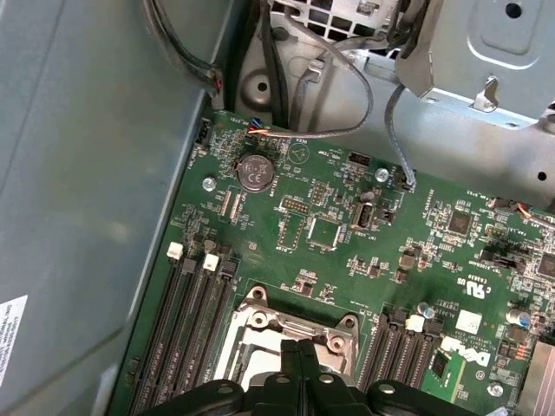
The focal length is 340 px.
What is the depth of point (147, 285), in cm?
20.3
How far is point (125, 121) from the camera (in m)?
0.12
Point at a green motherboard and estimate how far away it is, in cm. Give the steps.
Location: (316, 221)
Endpoints: (156, 259), (524, 374)
Size in the image = √((524 - 156)² + (374 - 259)²) = 386 px
Physical size ≈ 22.7 cm
Distance = focal length · physical size / size in the image = 340 · 22.7 / 386 = 20.0 cm
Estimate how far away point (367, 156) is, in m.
0.20
